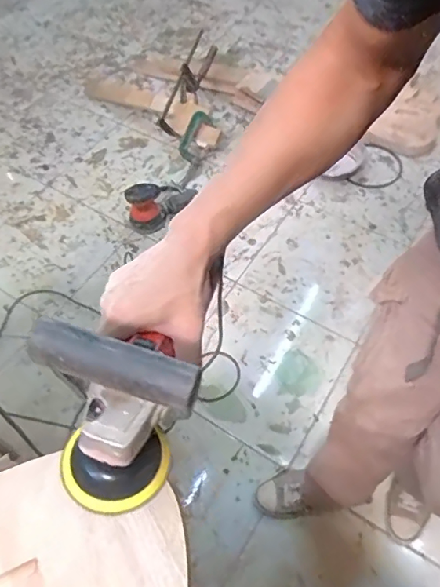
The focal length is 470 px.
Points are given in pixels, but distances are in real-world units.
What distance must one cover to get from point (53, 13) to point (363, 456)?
2383 mm

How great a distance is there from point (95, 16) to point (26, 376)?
1.817 metres

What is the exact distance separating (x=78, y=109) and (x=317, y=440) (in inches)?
58.01

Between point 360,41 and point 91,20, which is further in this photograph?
point 91,20

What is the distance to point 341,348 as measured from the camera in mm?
1281

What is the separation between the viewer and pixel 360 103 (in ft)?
1.311

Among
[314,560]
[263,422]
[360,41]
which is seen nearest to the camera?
[360,41]

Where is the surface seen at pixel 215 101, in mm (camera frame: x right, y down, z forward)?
(-17, -736, 1814)

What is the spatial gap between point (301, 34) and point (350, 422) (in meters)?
1.877

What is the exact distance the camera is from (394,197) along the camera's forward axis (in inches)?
62.44

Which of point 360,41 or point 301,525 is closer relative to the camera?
point 360,41

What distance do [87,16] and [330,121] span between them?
2320 mm

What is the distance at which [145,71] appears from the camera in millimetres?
1984

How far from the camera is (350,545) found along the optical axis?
1.034 meters

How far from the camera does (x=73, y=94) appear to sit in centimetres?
187.6

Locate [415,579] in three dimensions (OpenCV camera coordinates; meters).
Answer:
(0.415, 0.607, 0.996)

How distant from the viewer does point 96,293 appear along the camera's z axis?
4.608 ft

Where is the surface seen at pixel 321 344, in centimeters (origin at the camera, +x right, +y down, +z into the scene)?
(28.1, 14.1, 129.2)

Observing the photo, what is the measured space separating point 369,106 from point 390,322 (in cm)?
31.7

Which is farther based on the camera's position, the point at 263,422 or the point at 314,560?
the point at 263,422

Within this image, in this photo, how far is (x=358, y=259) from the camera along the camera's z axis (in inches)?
56.50

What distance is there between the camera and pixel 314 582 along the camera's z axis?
100.7cm

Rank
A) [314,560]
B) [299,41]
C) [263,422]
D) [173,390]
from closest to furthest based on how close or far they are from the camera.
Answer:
[173,390] → [314,560] → [263,422] → [299,41]
